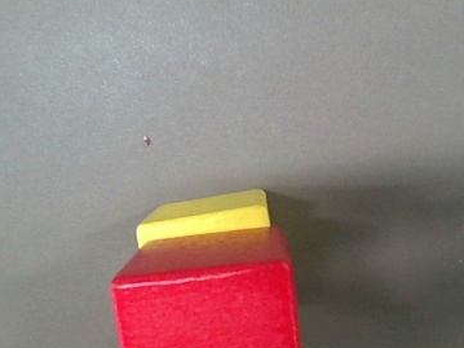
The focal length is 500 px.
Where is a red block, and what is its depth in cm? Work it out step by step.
Position in the image: (204, 302)
Edge pixels: (121, 342), (297, 323)
Apparent span = √((297 - 121)² + (342 - 323)²) = 177 px
Real span ≈ 4.9 cm
Depth = focal length × real span / apparent span = 500 × 4.9 / 177 = 13.8 cm
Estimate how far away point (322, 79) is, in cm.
21.5
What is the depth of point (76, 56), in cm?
21.3
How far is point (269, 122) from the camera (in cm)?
21.9
